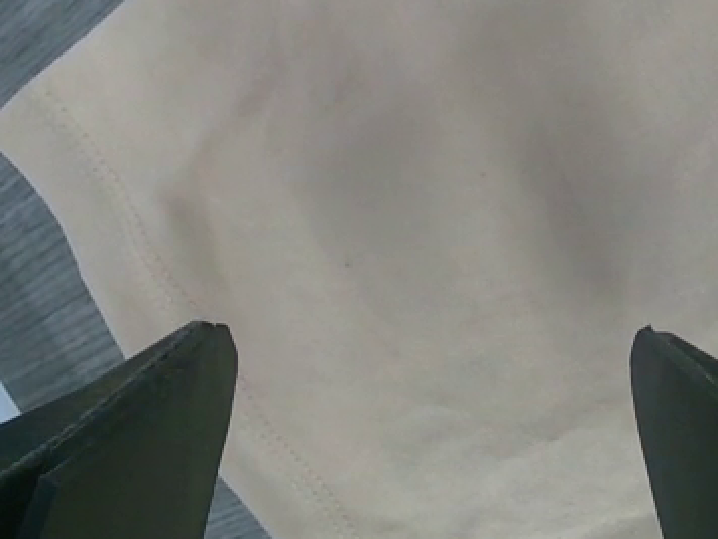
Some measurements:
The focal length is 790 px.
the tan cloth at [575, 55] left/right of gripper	right
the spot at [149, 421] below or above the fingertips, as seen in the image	below
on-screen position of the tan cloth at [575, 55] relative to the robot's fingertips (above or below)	above
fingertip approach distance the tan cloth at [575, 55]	4.6 centimeters
